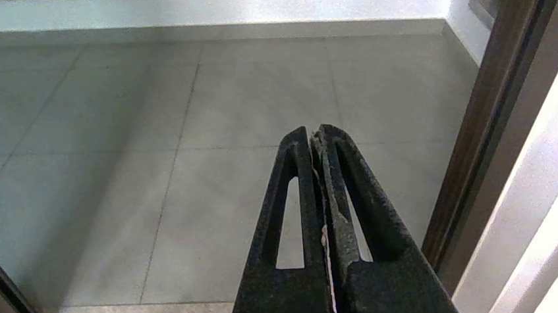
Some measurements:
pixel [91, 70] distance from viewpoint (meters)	1.67
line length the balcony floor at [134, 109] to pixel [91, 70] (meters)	0.33
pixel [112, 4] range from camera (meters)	1.90
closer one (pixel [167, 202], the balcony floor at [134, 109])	pixel [167, 202]
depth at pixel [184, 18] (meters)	1.94
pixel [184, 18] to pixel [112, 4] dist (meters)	0.32
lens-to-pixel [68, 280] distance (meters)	1.07
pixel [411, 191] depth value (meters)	1.20
